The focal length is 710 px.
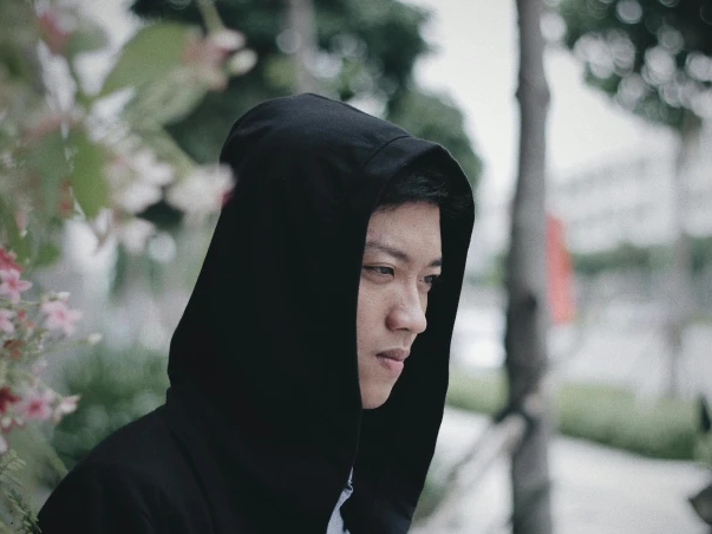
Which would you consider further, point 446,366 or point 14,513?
point 446,366

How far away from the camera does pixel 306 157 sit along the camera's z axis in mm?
1032

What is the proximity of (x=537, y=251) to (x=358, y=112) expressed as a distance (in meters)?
1.87

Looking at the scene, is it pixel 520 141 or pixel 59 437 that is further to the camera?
pixel 59 437

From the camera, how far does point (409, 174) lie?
44.7 inches

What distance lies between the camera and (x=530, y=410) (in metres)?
2.76

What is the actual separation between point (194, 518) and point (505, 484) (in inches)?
233

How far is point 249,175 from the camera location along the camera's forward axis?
3.47ft

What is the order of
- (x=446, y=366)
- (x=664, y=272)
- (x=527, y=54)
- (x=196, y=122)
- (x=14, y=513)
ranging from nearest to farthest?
(x=14, y=513)
(x=446, y=366)
(x=527, y=54)
(x=196, y=122)
(x=664, y=272)

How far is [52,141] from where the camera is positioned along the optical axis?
1.81 feet

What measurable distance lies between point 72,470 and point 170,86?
50 centimetres

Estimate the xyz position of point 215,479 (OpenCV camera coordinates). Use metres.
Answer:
(-0.18, 0.28, 0.95)

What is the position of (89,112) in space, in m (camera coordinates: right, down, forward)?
(-0.20, -0.12, 0.55)

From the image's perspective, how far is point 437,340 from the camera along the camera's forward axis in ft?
4.57

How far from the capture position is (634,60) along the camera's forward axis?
8032 mm

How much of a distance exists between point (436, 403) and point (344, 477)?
43 cm

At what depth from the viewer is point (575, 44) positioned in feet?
27.2

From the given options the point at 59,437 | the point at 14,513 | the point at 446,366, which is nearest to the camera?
the point at 14,513

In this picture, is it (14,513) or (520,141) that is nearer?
(14,513)

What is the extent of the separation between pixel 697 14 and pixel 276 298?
7992mm

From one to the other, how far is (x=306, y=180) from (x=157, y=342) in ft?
25.5

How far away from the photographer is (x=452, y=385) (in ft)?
38.0

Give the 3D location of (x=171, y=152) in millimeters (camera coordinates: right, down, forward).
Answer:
(-253, -157, 1003)
